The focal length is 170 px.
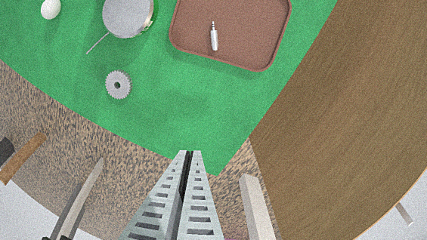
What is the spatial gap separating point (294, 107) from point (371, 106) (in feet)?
0.835

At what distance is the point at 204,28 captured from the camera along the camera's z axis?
0.761ft

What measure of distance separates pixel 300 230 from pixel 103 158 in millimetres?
1736

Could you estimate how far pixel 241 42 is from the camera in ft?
0.799

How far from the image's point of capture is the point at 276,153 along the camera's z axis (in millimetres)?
479

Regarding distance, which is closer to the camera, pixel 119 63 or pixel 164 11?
pixel 164 11

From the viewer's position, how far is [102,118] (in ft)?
0.990

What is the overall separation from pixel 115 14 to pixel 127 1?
0.024 metres

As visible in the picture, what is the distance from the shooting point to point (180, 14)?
22.0cm

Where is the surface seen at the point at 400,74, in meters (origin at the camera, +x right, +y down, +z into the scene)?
(0.356, -0.085, 0.182)

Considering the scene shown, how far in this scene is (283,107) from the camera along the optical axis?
21.16 inches

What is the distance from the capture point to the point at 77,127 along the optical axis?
4.179 ft

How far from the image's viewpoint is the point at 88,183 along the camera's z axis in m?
1.145

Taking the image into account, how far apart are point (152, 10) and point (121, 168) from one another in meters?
1.682

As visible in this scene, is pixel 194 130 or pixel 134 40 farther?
pixel 194 130

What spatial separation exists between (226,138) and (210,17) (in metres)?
0.219

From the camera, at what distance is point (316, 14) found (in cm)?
21.8

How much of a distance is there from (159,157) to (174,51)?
1332mm

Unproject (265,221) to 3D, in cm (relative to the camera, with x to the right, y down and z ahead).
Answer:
(39.6, 79.3, 114.3)

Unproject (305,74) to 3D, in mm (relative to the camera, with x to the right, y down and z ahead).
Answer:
(294, -144, 490)

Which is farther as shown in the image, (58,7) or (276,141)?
(276,141)
